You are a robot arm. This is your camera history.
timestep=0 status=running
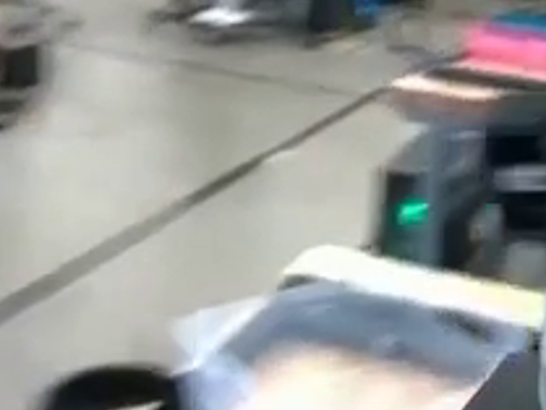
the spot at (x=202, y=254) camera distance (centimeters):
296
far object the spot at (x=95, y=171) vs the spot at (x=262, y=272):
spot at (x=95, y=171)
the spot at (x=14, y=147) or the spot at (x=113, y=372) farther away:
spot at (x=14, y=147)
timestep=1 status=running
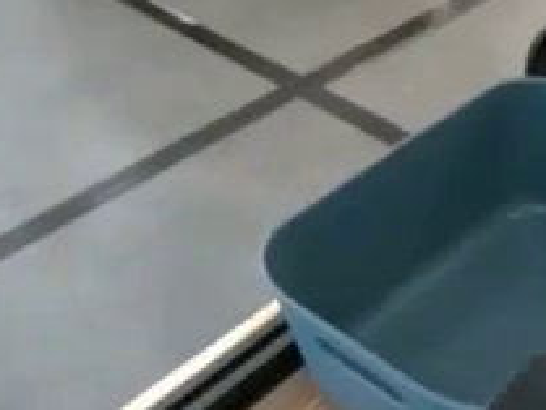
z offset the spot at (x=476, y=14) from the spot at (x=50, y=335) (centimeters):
79
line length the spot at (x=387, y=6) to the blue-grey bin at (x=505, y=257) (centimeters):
222
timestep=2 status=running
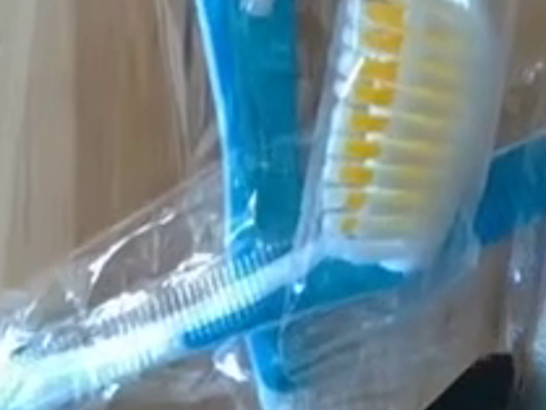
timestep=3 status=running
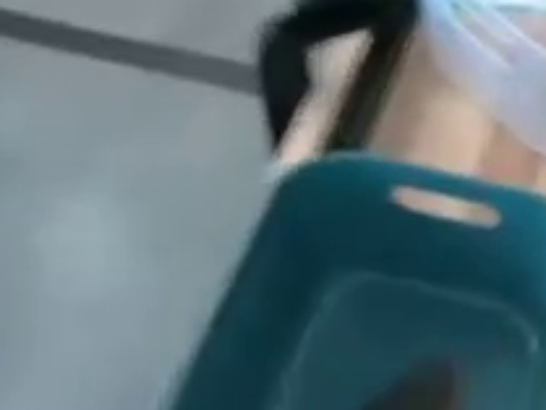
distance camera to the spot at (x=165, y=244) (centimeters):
152
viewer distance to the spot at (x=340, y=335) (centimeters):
40
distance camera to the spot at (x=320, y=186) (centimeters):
38
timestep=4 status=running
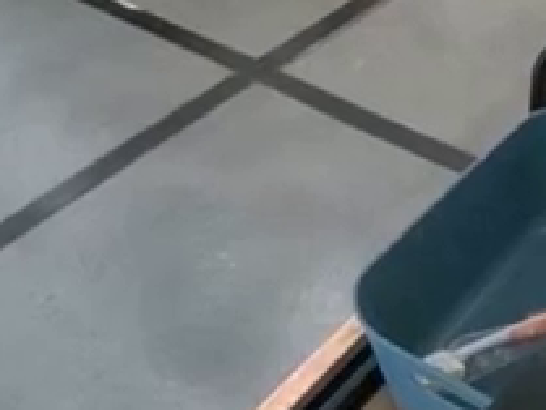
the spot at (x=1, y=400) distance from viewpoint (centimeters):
159
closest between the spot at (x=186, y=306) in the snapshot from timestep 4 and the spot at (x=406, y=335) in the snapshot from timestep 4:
spot at (x=406, y=335) in the snapshot from timestep 4
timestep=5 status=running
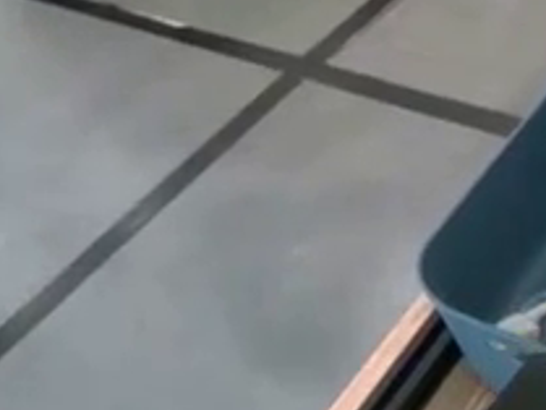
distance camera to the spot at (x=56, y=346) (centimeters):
180
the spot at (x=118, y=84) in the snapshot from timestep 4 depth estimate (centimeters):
230
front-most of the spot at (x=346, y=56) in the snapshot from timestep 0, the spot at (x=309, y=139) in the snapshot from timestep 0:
spot at (x=309, y=139) in the snapshot from timestep 0
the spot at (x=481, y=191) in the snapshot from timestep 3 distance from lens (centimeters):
36
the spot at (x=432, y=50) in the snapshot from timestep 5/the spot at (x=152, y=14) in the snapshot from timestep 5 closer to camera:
spot at (x=432, y=50) in the snapshot from timestep 5
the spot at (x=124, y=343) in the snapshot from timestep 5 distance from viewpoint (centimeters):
174
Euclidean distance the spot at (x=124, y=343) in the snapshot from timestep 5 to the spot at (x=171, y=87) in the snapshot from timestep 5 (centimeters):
87
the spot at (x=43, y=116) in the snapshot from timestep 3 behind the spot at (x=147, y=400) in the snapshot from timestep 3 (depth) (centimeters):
39
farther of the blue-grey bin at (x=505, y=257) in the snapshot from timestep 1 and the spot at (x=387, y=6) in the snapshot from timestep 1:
spot at (x=387, y=6) in the snapshot from timestep 1
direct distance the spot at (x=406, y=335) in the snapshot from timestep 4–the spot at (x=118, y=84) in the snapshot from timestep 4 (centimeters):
195
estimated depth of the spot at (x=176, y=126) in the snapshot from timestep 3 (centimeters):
168
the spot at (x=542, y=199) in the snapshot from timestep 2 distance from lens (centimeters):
10
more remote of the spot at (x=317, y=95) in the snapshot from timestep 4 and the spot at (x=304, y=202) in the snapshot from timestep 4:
spot at (x=317, y=95) in the snapshot from timestep 4
